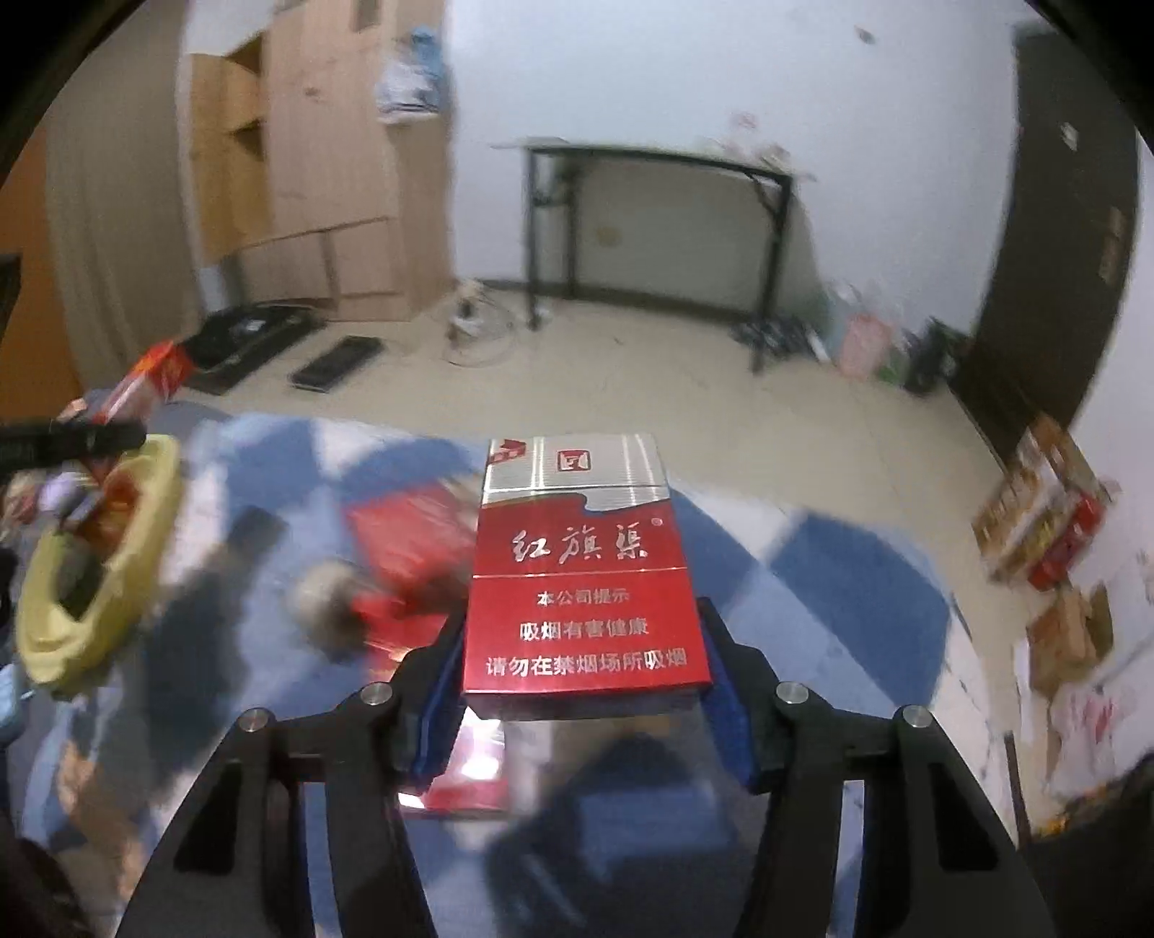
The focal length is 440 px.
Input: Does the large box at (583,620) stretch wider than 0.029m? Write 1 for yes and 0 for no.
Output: 1
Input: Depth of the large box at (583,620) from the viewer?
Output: 0.094m or so.
